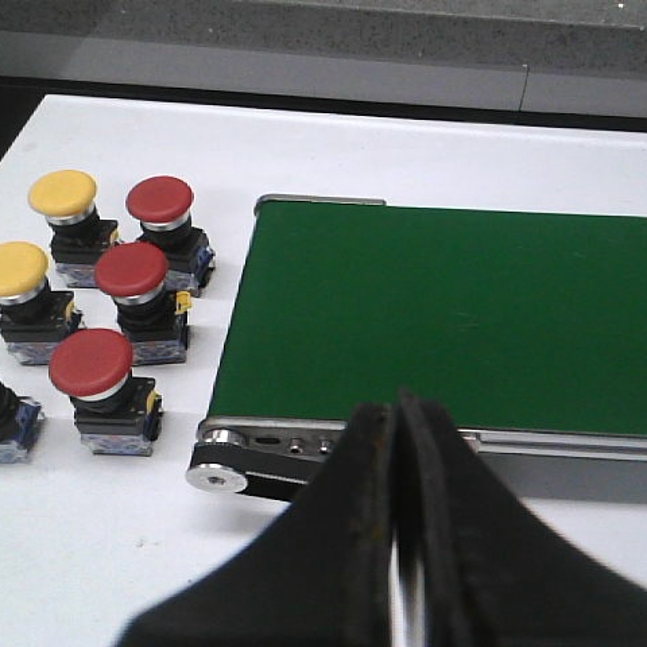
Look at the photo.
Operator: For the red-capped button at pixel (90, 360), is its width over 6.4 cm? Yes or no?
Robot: No
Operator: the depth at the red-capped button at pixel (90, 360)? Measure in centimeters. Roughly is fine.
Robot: About 32 cm
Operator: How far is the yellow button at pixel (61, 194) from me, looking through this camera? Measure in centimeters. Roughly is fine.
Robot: About 39 cm
